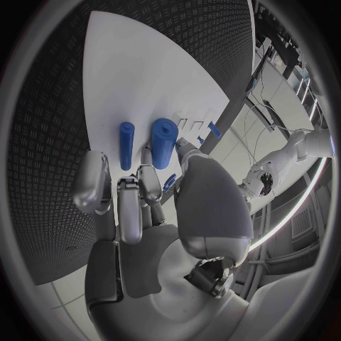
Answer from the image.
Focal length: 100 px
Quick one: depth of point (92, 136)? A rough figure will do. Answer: ~69 mm
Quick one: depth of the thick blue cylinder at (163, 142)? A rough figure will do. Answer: ~111 mm
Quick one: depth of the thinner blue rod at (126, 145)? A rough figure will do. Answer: ~87 mm
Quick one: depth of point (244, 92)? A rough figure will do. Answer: ~404 mm
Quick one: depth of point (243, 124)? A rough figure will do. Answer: ~1137 mm
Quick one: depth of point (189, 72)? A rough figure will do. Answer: ~94 mm
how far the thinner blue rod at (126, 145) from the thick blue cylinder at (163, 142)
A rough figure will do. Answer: ~42 mm
